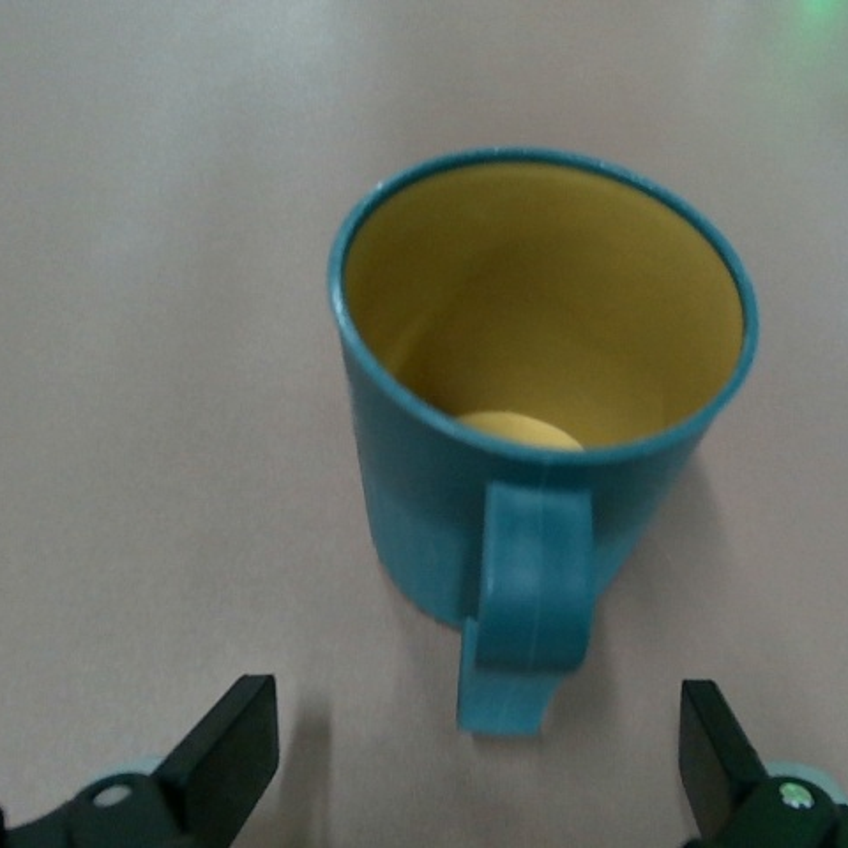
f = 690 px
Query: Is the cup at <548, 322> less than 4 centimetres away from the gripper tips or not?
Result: No.
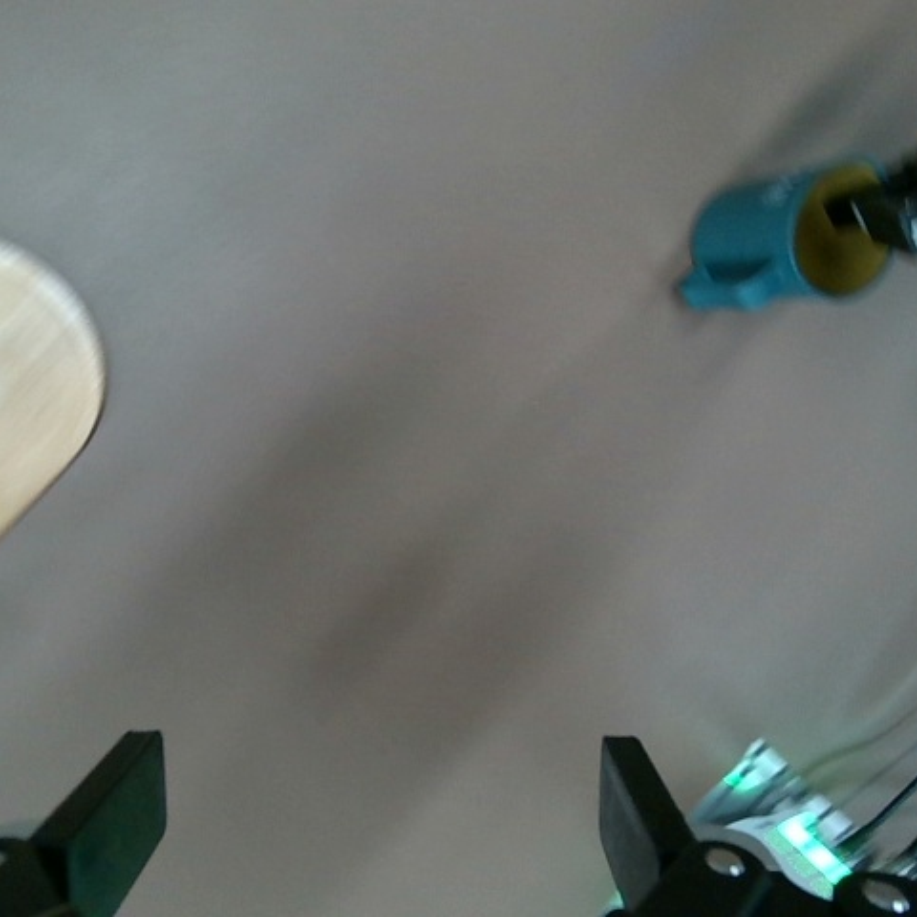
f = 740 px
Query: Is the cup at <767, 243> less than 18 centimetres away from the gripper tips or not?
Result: No.
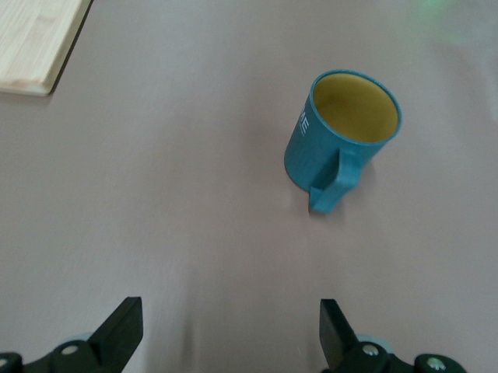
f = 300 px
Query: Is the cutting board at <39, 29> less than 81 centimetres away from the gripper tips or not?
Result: Yes.
